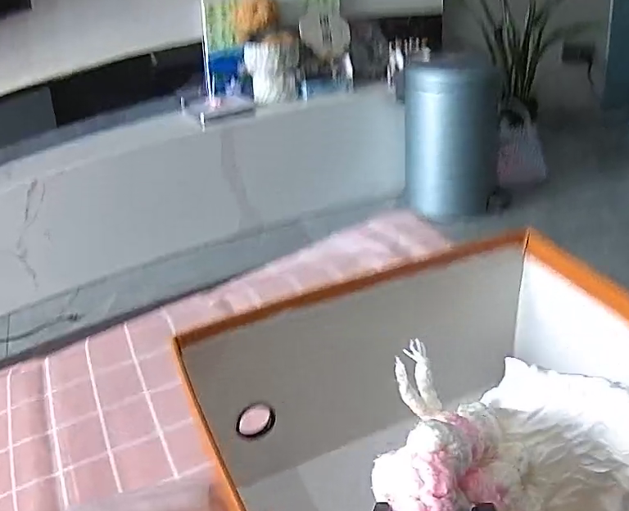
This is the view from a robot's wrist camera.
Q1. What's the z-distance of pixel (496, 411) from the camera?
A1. about 17.4 centimetres

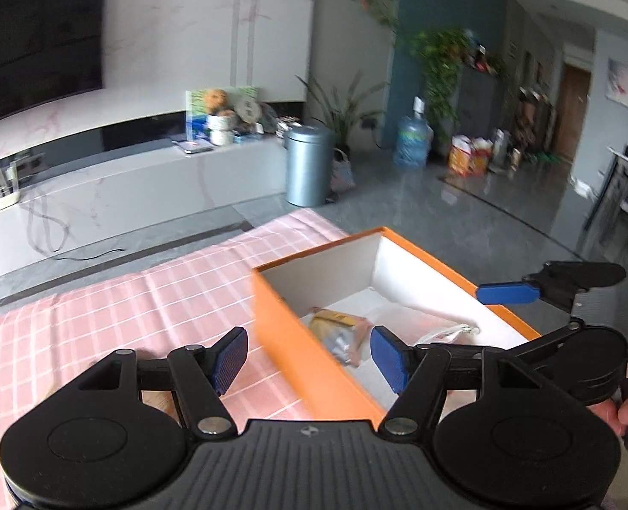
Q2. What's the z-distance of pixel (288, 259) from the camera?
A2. about 36.6 centimetres

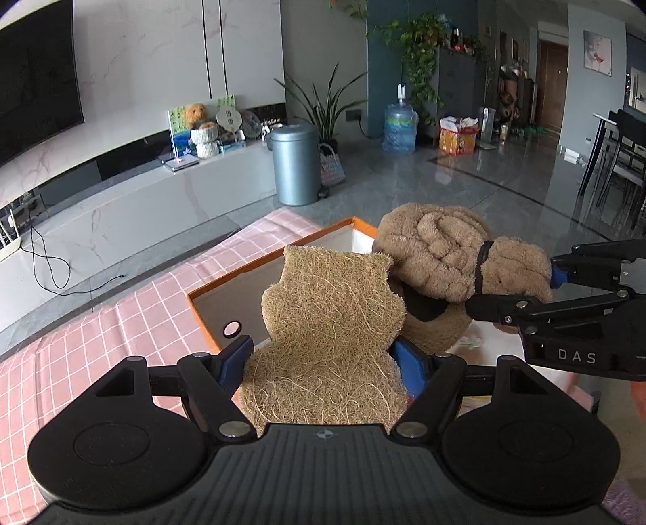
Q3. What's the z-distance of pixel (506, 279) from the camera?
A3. about 15.8 centimetres

